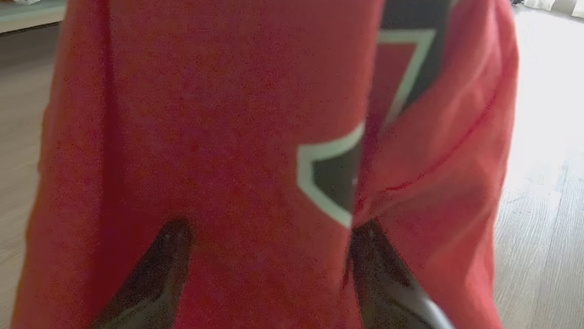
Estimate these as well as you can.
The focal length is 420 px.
Tell me the distance between the hanging jersey at (233, 69) and point (21, 46). Give it in meters.
1.77

Say which is nearer to the lens: point (249, 64) or point (535, 133).
point (249, 64)

Which of these two is further from the camera: point (21, 46), point (81, 129)?
point (21, 46)

quick check: point (541, 320) or point (151, 12) closer to cam?
point (151, 12)

Tell me the distance from the viewpoint to the hanging jersey at (233, 69). Give it in meters.
0.09

